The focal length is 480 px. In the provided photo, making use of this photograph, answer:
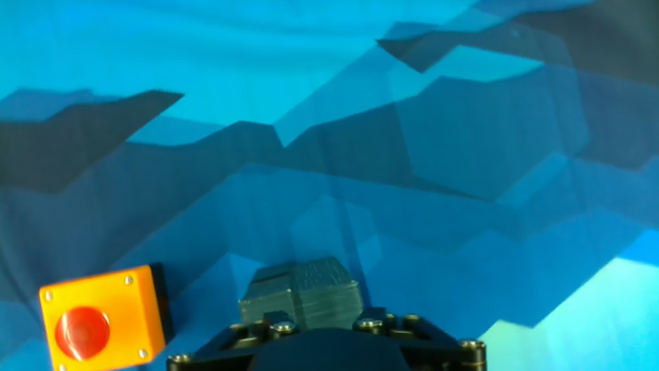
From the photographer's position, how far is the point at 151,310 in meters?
0.398

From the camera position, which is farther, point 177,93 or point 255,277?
point 177,93

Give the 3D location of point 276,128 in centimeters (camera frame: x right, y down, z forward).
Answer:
(-5.0, -5.4, 45.3)

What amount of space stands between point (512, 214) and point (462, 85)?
0.131m

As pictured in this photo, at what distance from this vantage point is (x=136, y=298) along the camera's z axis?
0.383 metres

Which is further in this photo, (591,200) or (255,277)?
(591,200)

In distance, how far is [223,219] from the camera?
451 millimetres

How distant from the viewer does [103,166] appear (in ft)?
1.478

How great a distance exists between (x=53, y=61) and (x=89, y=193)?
12.9cm

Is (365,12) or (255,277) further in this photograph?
(365,12)

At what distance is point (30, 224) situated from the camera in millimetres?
448

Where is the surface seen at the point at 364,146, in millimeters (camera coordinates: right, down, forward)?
(33, -37, 453)

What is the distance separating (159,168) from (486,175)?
0.309 metres

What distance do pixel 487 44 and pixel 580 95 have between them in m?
0.101

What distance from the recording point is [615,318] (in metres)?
0.451

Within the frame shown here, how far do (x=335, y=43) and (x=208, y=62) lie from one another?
0.397 ft

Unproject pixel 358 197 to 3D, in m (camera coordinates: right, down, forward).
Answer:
(0.027, 0.011, 0.452)

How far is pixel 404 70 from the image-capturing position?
0.454 meters

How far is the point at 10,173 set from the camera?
0.449 metres

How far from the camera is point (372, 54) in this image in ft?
1.488

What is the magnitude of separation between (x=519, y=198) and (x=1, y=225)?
48.7 centimetres
